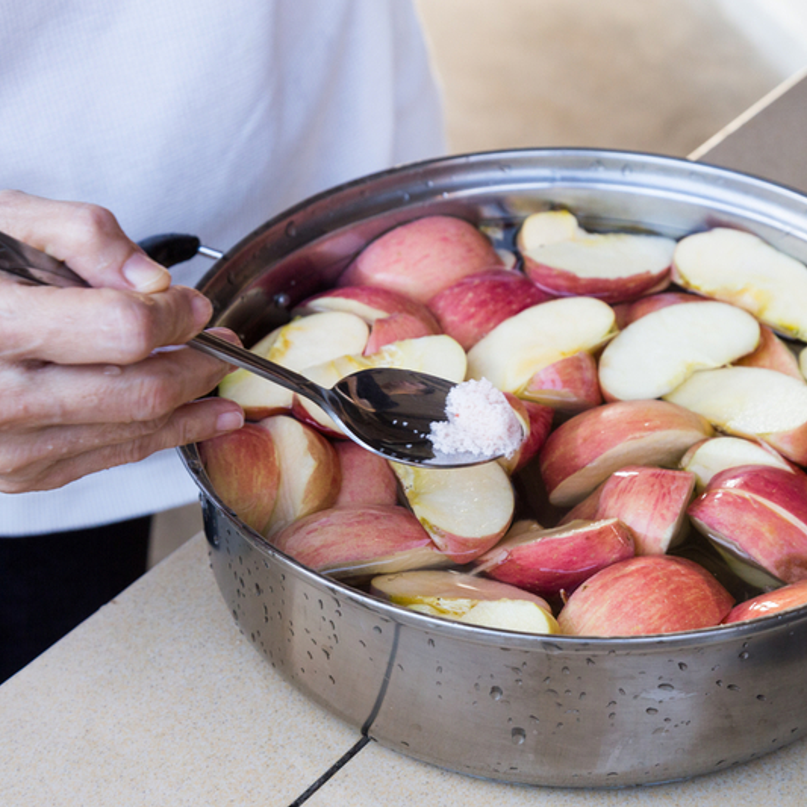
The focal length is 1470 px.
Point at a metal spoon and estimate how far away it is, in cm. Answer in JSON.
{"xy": [348, 403], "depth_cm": 50.2}
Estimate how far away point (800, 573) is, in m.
0.488
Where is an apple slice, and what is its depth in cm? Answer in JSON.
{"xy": [780, 527], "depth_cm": 48.9}
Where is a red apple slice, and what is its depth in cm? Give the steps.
Location: (468, 600)
Edges: (373, 580), (556, 621)
Apparent size = sqrt((556 - 373)^2 + (621 - 580)^2) = 188 px
True size: about 6.0 cm
Distance from the camera = focal length * true size / apparent size = 1470 * 6.0 / 188 = 46.9 cm
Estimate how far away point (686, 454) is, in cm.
53.0
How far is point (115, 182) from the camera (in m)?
0.590
